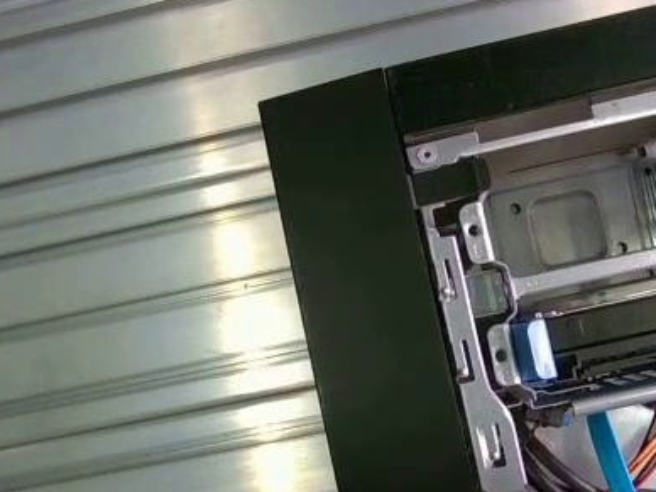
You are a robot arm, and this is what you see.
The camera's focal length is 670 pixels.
Input: Compute the depth of point [587, 237] in camera coordinates. Measure in centimeters.
Output: 33.9
Input: I'd like the distance from the camera to point [119, 107]. Measure in centimeters.
Output: 39.1
Input: Estimate depth: point [388, 403]. Measure in centimeters.
Output: 17.5
Input: What's the depth to point [203, 218] in centimeters?
Output: 37.6
